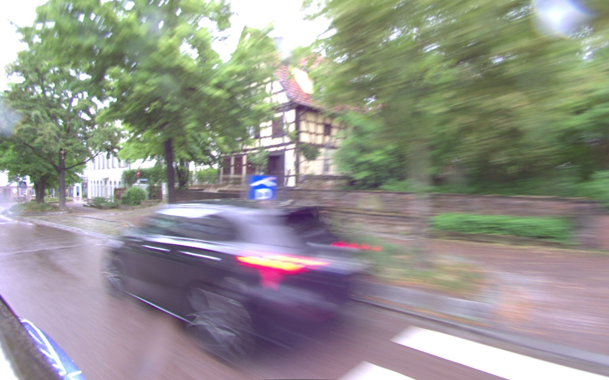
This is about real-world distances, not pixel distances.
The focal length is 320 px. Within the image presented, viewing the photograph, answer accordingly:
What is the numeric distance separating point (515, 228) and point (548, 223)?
0.66 meters

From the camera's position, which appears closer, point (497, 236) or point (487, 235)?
point (497, 236)

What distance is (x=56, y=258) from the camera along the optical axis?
7.76m

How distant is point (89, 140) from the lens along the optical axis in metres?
24.5

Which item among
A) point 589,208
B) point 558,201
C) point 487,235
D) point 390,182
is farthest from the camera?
point 390,182

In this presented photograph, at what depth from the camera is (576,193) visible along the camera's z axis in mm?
7677

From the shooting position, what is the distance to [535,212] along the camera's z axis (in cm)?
780

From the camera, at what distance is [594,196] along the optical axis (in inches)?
289

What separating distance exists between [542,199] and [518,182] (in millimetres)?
2819

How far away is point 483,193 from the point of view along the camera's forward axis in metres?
8.78

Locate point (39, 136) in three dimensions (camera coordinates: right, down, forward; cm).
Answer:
(-2063, -406, 2507)

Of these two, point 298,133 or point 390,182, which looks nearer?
point 390,182

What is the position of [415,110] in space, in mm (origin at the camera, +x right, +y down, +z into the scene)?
(1766, -1171, 4844)

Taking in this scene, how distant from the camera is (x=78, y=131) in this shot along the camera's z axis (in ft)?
89.8

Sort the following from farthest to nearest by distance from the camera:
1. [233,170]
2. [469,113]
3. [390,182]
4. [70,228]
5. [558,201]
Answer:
1. [233,170]
2. [70,228]
3. [390,182]
4. [558,201]
5. [469,113]

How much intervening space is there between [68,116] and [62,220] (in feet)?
26.7

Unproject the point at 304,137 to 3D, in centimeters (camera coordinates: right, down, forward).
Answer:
(32, -305, 1915)

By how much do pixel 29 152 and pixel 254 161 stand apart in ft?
53.6

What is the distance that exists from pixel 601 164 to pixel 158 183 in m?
28.2

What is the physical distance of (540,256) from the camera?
6425mm

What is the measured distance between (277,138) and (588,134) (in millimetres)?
14661

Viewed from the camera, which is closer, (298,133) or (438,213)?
(438,213)

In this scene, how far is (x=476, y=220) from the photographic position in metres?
7.92
